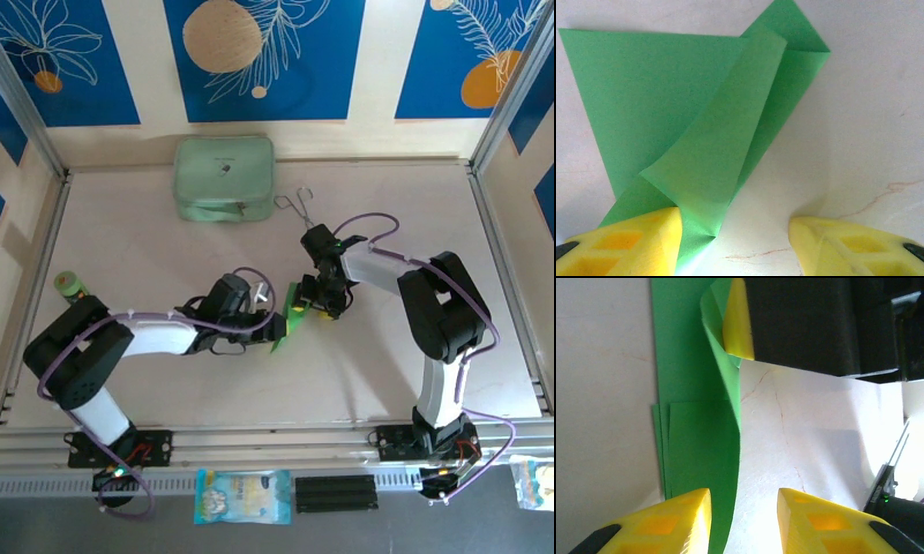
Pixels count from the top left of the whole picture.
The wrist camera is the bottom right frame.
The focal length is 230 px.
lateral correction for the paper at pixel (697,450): left
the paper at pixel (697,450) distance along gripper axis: 2.8 cm
